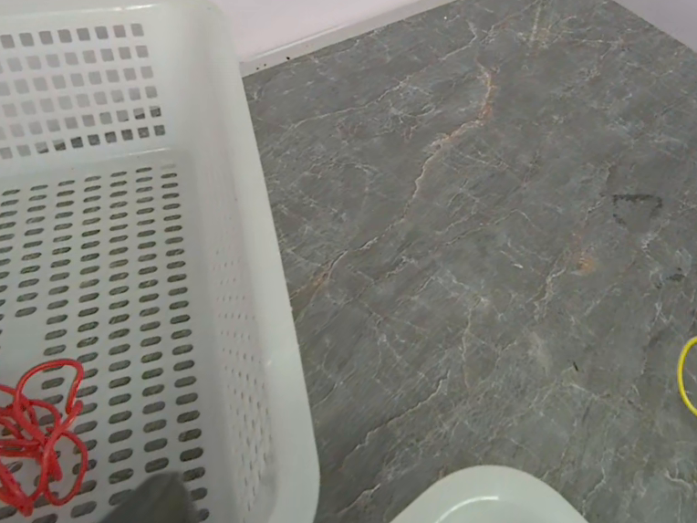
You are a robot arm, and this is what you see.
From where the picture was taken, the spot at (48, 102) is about forty-three centimetres away.
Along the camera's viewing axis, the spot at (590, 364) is thirty-seven centimetres out.
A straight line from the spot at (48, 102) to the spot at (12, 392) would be eighteen centimetres long.
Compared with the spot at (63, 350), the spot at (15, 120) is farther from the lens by six centimetres.
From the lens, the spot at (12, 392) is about thirty-five centimetres away.
